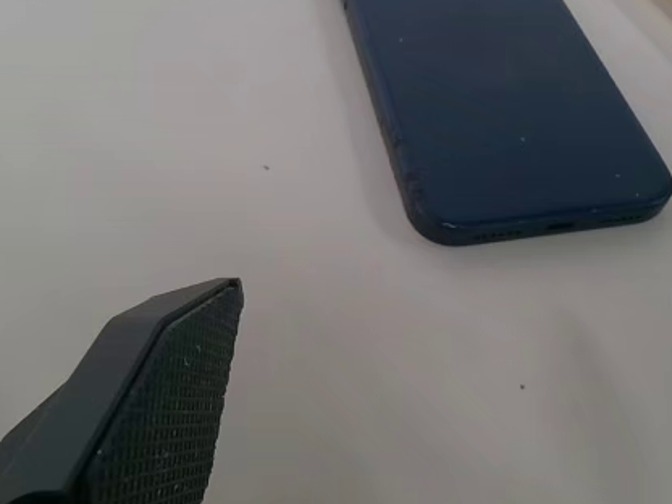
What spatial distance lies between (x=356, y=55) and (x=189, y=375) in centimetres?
14.9

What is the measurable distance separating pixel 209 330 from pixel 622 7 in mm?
217

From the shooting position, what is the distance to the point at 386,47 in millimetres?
190

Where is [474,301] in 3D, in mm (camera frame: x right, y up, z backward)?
(33, -12, -151)

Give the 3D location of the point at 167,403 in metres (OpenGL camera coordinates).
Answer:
(-0.019, -0.017, -0.074)

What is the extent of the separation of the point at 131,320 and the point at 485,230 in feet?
0.321

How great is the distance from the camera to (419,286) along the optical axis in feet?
0.502

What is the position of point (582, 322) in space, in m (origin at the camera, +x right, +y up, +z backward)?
(0.059, -0.017, -0.147)

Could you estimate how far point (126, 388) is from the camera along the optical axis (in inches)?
2.66

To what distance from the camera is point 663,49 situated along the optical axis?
0.217m

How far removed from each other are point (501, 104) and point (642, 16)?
95 mm

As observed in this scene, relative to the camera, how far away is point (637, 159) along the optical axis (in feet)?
0.556

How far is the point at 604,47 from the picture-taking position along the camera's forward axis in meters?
0.216

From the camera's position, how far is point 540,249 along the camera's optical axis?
0.162 meters

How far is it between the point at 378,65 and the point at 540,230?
6.9 cm

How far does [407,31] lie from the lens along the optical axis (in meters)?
0.196

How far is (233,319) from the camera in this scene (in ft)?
0.330

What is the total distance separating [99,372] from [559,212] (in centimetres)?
12.2
